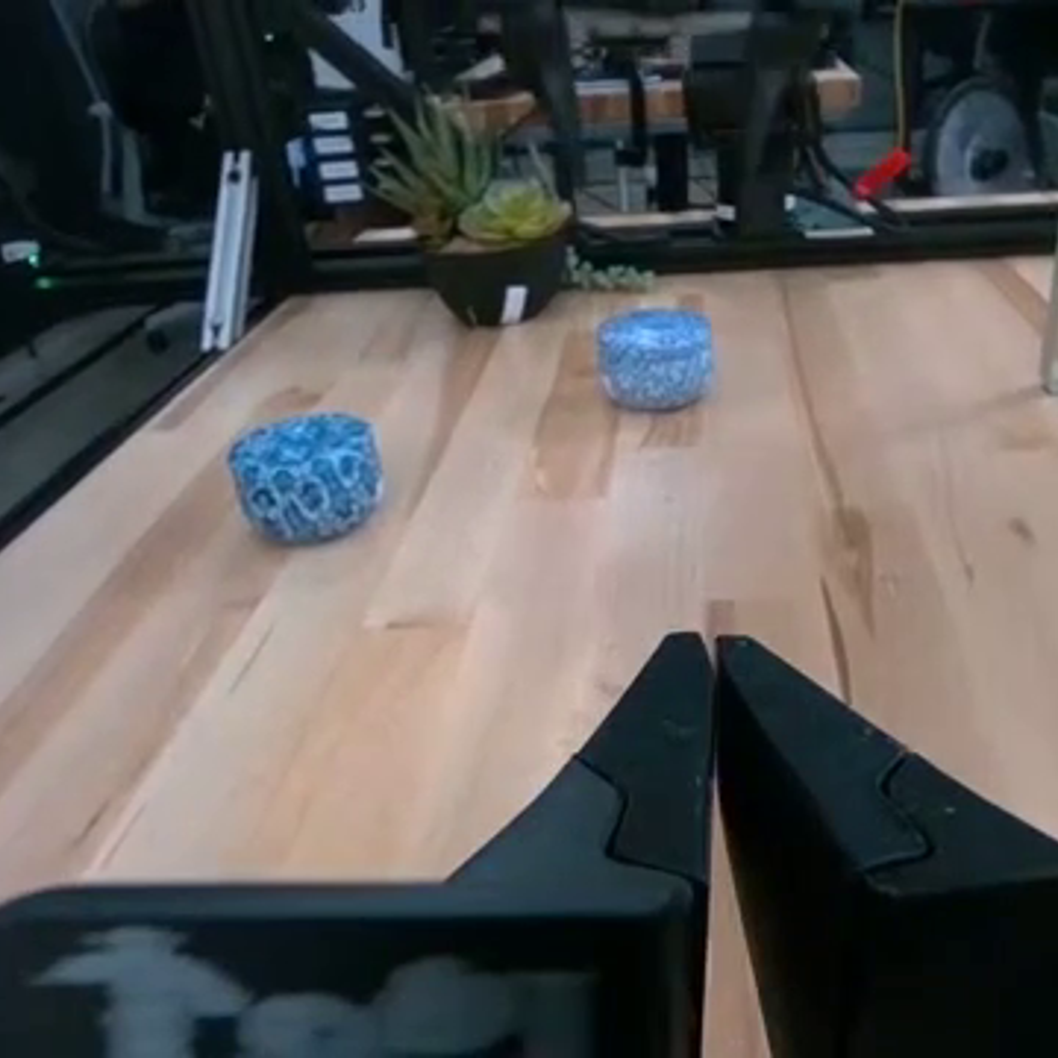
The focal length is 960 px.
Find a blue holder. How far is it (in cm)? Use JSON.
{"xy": [304, 459], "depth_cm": 39.8}
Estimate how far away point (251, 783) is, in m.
0.291
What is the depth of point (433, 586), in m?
0.380
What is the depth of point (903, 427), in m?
0.470
